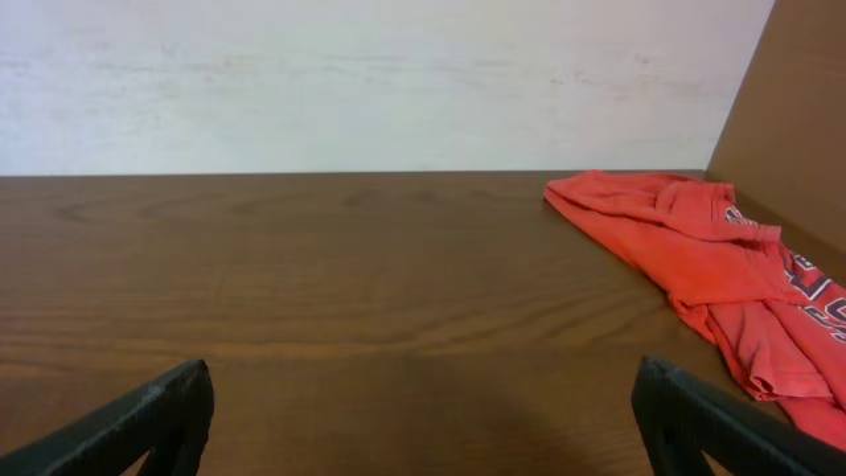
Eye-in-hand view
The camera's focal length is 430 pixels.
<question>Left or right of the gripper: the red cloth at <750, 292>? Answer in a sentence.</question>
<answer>To bring the tool in line with the red cloth at <750, 292>, nudge it right.</answer>
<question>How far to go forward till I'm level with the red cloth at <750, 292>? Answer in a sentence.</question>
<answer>Looking down the gripper's axis, the fingertips are behind the red cloth at <750, 292> by 25.9 cm.</answer>
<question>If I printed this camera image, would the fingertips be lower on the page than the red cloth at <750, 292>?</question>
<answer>Yes.</answer>
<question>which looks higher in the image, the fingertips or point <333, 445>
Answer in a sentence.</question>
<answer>In the image, the fingertips appear higher than point <333, 445>.</answer>
